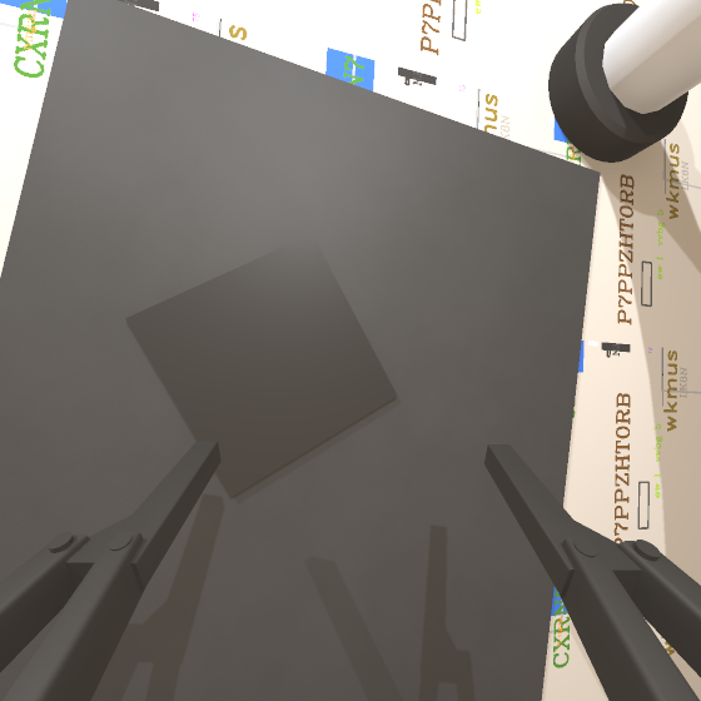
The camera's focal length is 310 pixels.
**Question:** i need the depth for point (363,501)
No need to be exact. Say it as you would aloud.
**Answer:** seven inches

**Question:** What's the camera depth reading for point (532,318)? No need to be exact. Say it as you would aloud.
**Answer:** eight inches

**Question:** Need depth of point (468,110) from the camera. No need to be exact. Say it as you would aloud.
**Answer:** eight inches

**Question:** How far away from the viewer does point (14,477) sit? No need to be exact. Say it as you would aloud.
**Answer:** five inches

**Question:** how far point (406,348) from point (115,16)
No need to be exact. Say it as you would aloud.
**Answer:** nine inches

